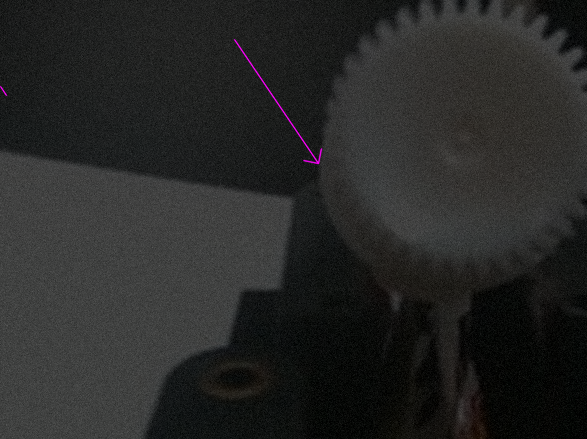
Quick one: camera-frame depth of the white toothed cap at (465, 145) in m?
0.073
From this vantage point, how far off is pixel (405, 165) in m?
0.074
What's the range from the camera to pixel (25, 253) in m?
0.484
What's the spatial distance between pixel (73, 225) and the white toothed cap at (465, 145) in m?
0.460
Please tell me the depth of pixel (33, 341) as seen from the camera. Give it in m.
0.419
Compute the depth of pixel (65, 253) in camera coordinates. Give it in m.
0.486
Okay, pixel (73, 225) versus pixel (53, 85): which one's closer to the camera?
pixel (73, 225)
